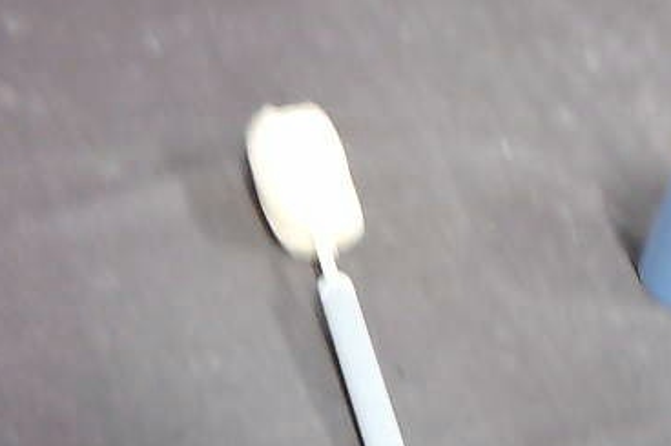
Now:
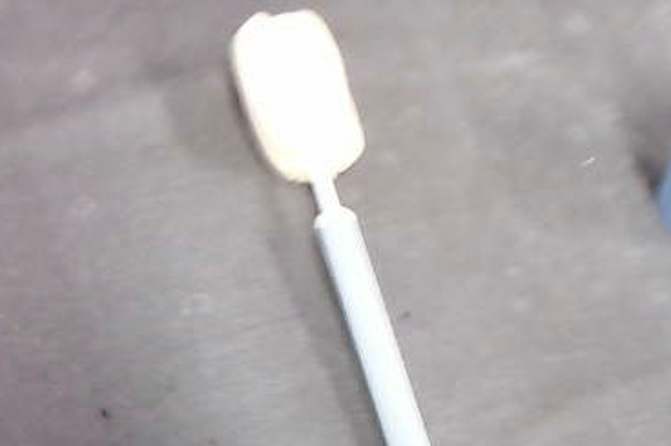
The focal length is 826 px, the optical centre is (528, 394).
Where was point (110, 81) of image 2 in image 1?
[136, 171]
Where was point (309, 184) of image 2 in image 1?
[314, 258]
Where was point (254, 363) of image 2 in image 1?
[256, 414]
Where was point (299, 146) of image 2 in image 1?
[304, 222]
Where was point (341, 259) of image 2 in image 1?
[338, 319]
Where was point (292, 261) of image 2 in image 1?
[294, 324]
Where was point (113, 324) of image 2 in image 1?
[129, 380]
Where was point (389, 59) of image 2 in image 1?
[388, 149]
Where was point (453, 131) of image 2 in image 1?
[445, 210]
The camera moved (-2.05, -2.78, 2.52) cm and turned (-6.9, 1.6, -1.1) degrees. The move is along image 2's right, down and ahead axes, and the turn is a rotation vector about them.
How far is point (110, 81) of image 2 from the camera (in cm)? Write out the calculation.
Same point in image 1: (136, 171)
Lens distortion: small
Without the rotation = (136, 171) rotated by (6.9, -1.6, 1.1) degrees = (96, 48)
Shift in y = 48 - 81 = -33 px
Pixels from centre = 48 - 394 = -346 px
Depth = (focal length × move down - pixels from centre × move ahead) / shift = (826 × (-2.78) - (-346) × 2.52) / (-33) = (-2296.28 - (-871.92)) / (-33) = -1424.36 / (-33) = 43.2 cm
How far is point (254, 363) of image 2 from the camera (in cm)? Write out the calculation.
Same point in image 1: (256, 414)
Lens distortion: small
Without the rotation = (256, 414) rotated by (6.9, -1.6, 1.1) degrees = (229, 308)
Shift in y = 308 - 363 = -55 px
Pixels from centre = 308 - 394 = -86 px
Depth = (focal length × move down - pixels from centre × move ahead) / shift = (826 × (-2.78) - (-86) × 2.52) / (-55) = (-2296.28 - (-216.72)) / (-55) = -2079.56 / (-55) = 37.8 cm
